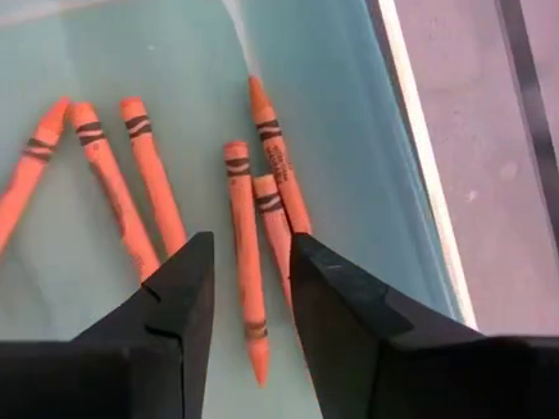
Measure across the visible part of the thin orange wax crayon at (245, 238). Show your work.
Actual size ≈ 9.2 cm
Endpoints: (235, 141), (261, 386)
Size in pixels = sqrt((261 - 235)^2 + (386 - 141)^2) = 246 px
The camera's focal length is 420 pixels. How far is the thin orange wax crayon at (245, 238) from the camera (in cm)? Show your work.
Depth = focal length * actual size / size in pixels = 420 * 9.2 / 246 = 15.7 cm
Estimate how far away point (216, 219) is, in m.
0.16
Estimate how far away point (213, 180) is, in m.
0.16
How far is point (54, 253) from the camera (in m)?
0.15
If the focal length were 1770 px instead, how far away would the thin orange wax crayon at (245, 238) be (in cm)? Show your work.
Depth = focal length * actual size / size in pixels = 1770 * 9.2 / 246 = 66.2 cm
